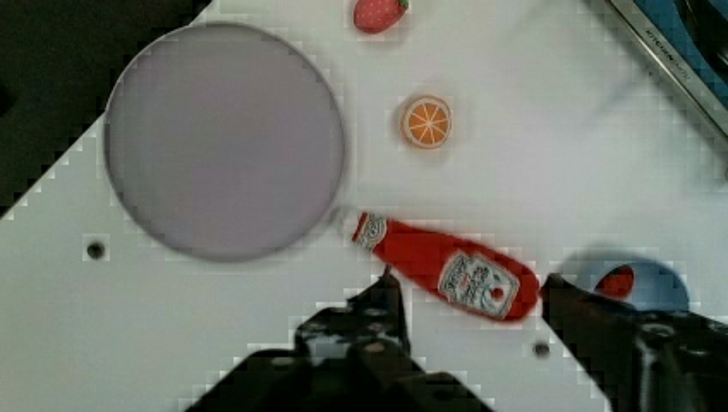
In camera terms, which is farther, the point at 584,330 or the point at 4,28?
the point at 4,28

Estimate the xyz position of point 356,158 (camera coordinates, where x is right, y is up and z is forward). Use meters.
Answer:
(-0.017, 0.044, 0.559)

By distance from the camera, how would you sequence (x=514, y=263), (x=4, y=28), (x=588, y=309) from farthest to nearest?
(x=4, y=28) → (x=514, y=263) → (x=588, y=309)

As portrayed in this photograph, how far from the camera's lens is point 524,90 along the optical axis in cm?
56.5

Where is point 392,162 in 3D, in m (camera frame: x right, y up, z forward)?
(0.021, 0.040, 0.561)

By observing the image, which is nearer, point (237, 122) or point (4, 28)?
point (237, 122)

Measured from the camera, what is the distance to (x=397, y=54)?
56.8 centimetres

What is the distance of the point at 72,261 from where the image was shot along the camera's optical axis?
0.550 m

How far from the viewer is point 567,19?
56.9 cm

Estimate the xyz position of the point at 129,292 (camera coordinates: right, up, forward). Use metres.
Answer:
(-0.250, -0.095, 0.549)

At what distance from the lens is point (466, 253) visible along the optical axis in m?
0.534

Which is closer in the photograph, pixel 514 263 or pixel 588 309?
pixel 588 309

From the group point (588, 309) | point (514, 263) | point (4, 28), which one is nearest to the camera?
point (588, 309)

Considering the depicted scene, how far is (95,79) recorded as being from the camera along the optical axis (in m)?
1.175

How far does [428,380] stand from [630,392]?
2.58 inches

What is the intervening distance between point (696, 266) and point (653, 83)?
0.657 ft

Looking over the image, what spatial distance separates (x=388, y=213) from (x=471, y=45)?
0.656ft

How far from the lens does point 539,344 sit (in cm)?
55.3

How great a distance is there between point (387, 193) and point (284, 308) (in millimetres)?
161

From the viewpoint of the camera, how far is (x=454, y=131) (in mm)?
562

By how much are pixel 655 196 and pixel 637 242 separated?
0.173ft

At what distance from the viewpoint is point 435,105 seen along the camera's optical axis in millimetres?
563

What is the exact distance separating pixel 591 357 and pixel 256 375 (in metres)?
0.098
